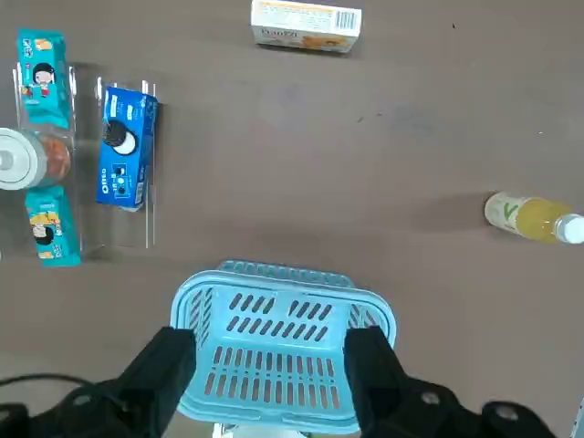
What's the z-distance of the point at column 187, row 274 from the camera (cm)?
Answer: Approx. 66.2 cm
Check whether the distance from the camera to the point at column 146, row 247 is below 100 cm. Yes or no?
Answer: Yes
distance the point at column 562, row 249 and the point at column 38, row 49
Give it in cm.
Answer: Approx. 92.5 cm
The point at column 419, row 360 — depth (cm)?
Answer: Approx. 71.5 cm
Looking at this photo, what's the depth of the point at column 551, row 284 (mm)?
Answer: Approx. 688 mm
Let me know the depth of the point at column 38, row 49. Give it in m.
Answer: Approx. 0.464 m
